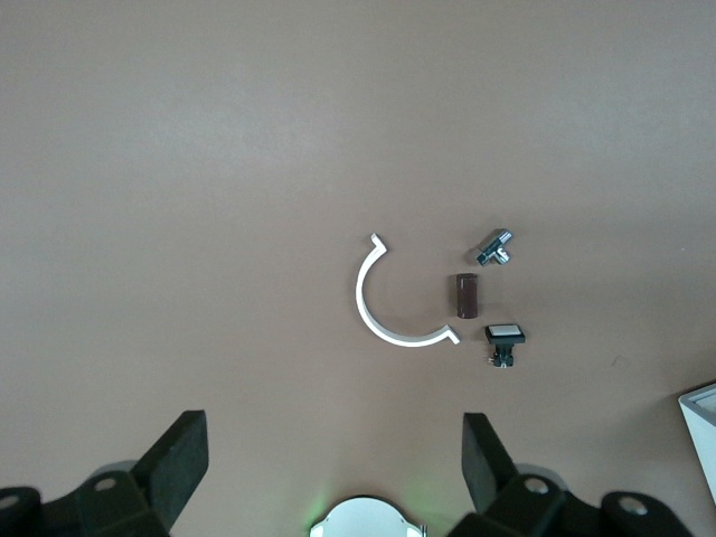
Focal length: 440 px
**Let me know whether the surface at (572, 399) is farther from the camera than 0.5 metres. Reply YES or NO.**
YES

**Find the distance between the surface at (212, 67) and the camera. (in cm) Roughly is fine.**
Approximately 59 centimetres

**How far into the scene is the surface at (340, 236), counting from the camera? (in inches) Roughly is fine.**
Approximately 25 inches

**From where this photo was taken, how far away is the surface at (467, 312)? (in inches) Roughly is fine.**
Approximately 24 inches

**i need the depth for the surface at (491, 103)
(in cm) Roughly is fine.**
Approximately 58 centimetres

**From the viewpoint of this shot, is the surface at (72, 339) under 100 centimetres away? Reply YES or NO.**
YES

